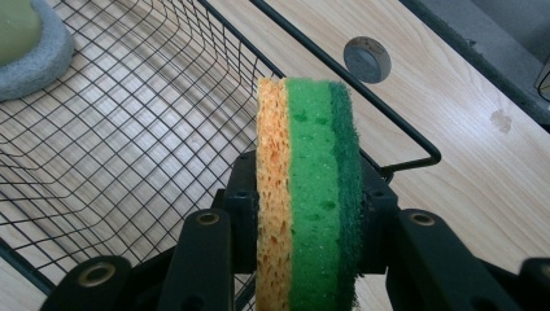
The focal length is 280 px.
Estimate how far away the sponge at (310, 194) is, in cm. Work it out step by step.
Actual size ≈ 2.6 cm
Edges: (260, 194), (361, 194)
Size in the image = 361 - 260 = 101 px
Distance = focal length * actual size / size in the image = 280 * 2.6 / 101 = 7.2 cm
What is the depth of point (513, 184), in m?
0.270
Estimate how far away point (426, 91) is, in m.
0.272
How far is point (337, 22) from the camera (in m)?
0.267
